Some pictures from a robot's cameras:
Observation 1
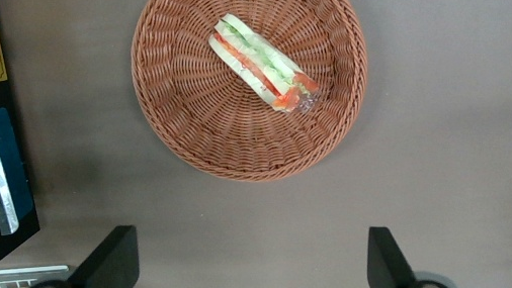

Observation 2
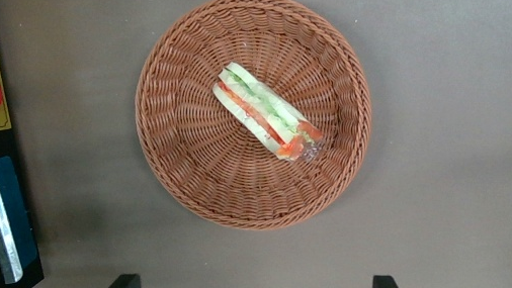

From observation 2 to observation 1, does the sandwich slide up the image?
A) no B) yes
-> B)
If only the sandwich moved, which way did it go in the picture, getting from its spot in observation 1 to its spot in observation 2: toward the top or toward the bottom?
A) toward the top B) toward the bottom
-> B)
